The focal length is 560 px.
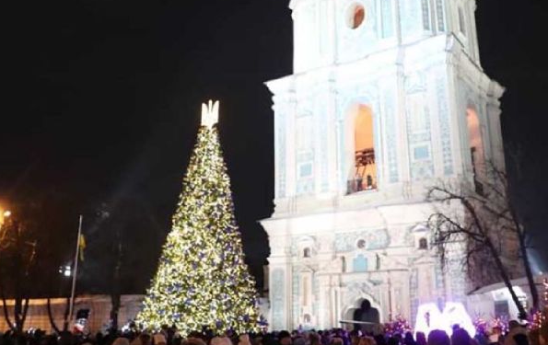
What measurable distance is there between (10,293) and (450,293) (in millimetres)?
30190

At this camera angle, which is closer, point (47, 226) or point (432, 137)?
point (432, 137)

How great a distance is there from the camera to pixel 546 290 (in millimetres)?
20601

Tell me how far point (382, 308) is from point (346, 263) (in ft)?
9.86

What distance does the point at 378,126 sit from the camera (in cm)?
2984

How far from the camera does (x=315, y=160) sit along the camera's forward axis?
103 ft

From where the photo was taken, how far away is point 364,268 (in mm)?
27867

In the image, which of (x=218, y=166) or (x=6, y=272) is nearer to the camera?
(x=218, y=166)

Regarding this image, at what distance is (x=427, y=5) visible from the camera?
99.8ft

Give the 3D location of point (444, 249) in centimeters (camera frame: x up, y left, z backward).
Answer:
(-332, -731, -2404)

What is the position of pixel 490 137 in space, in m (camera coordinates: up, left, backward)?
(2.08, -12.89, -33.38)

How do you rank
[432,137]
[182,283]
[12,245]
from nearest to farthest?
[182,283]
[432,137]
[12,245]

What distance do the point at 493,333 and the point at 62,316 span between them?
28.2m

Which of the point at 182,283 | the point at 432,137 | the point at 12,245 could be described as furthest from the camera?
the point at 12,245

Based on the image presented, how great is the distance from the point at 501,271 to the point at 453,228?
11.0 ft

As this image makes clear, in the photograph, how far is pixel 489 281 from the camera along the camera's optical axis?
1074 inches

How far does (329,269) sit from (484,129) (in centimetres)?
1286

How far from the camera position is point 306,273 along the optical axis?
29.6m

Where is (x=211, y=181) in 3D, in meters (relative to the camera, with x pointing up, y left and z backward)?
(-0.42, 2.83, -25.32)

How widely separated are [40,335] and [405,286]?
16.7 metres

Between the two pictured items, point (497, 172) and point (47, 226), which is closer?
point (497, 172)

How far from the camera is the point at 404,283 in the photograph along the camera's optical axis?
86.3ft

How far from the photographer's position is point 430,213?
26.6 meters
